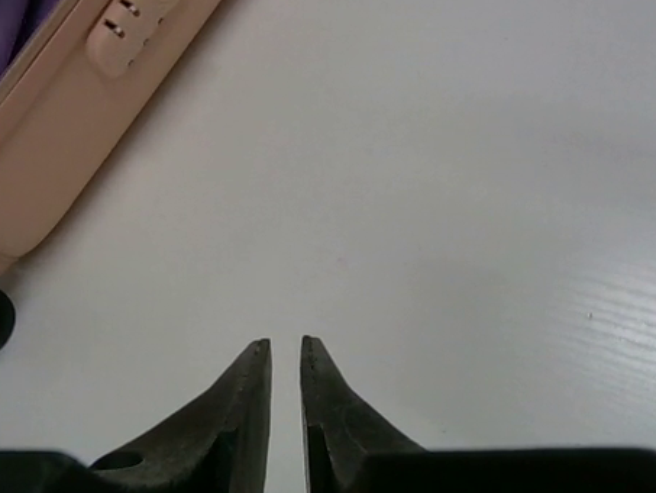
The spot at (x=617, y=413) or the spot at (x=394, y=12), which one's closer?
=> spot at (x=617, y=413)
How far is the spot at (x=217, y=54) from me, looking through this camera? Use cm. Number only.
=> 41.8
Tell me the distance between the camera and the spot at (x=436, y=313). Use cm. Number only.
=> 28.8
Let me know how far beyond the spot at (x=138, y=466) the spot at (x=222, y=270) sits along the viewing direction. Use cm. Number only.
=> 27.7
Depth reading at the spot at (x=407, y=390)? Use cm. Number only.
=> 27.9
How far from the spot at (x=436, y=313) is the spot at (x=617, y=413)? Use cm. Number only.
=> 9.0
